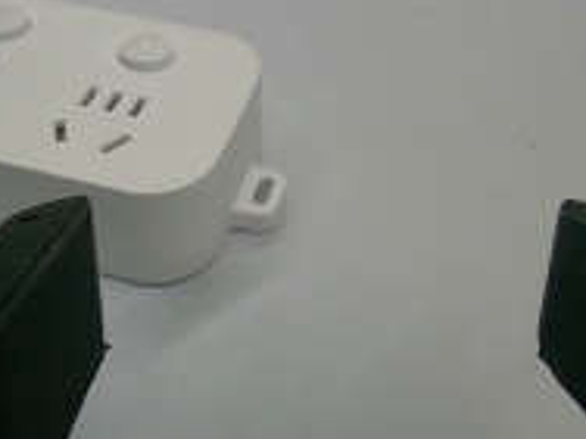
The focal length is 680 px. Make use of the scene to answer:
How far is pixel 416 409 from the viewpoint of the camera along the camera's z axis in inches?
5.85

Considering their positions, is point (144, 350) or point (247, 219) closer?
point (144, 350)

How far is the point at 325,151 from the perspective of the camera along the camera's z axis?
211 millimetres

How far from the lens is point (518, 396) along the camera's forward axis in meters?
0.153

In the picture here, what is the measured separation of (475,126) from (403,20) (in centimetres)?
6.7

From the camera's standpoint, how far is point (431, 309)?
16.9 centimetres

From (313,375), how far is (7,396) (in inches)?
3.49

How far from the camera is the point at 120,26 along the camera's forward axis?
0.638 feet

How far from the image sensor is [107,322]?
15.9 centimetres

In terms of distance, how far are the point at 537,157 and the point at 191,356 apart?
12.8 cm

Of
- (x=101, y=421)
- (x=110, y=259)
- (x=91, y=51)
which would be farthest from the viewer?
(x=91, y=51)

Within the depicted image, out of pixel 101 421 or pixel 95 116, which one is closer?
pixel 101 421

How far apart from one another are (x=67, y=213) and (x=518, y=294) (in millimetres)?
121

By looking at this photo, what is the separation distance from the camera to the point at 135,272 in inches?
6.49

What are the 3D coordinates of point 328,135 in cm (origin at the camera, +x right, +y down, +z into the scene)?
(1.1, -2.6, 21.6)

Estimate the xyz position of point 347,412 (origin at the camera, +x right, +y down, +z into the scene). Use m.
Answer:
(0.012, 0.043, 0.147)

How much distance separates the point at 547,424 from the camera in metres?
0.148

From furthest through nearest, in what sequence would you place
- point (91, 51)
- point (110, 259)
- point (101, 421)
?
point (91, 51) → point (110, 259) → point (101, 421)

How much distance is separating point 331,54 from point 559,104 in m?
0.081

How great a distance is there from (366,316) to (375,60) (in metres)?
0.116

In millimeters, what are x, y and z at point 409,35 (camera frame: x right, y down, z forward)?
(44, -69, 263)

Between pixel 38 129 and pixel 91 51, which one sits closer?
pixel 38 129

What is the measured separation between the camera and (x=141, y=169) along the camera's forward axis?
15.3 centimetres
